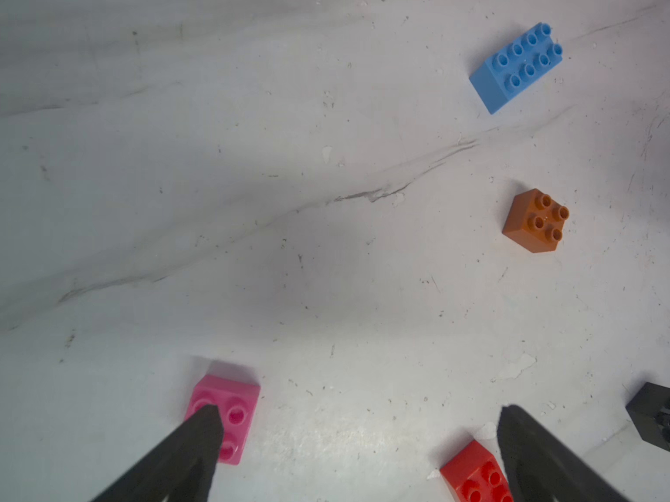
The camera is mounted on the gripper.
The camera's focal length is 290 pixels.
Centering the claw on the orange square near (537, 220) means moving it 120 mm right and 17 mm up.
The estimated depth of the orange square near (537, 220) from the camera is 204 mm.
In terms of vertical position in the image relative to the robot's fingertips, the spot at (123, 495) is further down.
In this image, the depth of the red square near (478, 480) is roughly 179 mm.
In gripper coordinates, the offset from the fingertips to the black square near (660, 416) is 221 mm right, 111 mm down and 83 mm forward.
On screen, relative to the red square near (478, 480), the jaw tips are higher.
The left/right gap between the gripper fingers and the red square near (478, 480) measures 69 mm right.
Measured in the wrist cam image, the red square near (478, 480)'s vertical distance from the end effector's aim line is 106 mm down.
